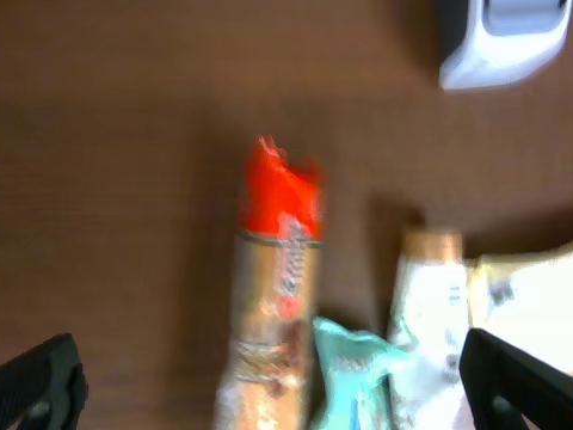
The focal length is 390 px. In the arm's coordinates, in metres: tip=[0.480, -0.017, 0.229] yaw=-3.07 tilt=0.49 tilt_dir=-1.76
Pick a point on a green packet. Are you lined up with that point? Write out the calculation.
Green packet: pixel (358, 356)
Spot straight below the gripper: (235, 259)
Error right in the picture: about 0.101 m
Error up in the picture: about -0.078 m
Picture right, in the arm's axes = (cos(yaw), sin(yaw)) = (cos(-3.07), sin(-3.07)) = (-0.997, -0.072)
Picture up, in the arm's axes = (-sin(yaw), cos(yaw)) = (0.072, -0.997)
Move = error right * picture right + error up * picture up = 0.101 * (-0.997, -0.072) + (-0.078) * (0.072, -0.997) = (-0.106, 0.070) m
Goal = tip + move = (0.480, -0.017) + (-0.106, 0.070) = (0.374, 0.053) m
Distance to move = sqrt((-0.106)^2 + 0.070^2) = 0.127 m
Lined up (within 0.02 m)? 0.127 >= 0.02, so no
